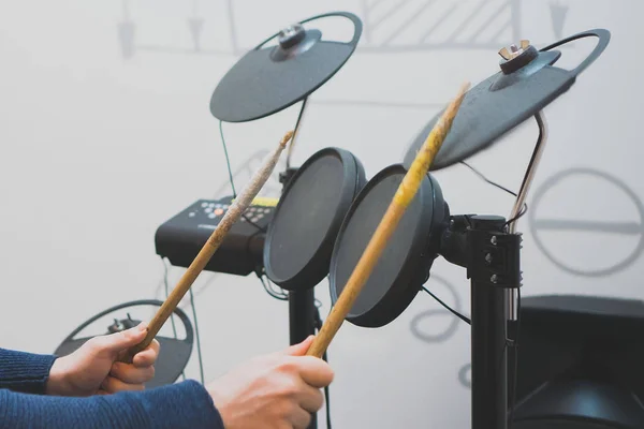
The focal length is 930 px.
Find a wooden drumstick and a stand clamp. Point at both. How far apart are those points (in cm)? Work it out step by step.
Wooden drumstick: at (386, 226), depth ≈ 92.0 cm
Stand clamp: at (494, 254), depth ≈ 107.7 cm
Difference in the image plane ≈ 14.0 cm
Depth difference = 107.7 − 92.0 = 15.7 cm
Total distance = √(difference in the image plane² + depth difference²) = √(14.0² + 15.7²) = 21.0 cm
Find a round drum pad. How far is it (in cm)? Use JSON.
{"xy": [398, 250], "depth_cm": 113.5}
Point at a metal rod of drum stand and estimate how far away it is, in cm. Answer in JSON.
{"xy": [522, 200], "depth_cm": 109.1}
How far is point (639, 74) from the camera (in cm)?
163.0
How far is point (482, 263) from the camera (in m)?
1.090
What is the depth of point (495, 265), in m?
1.080
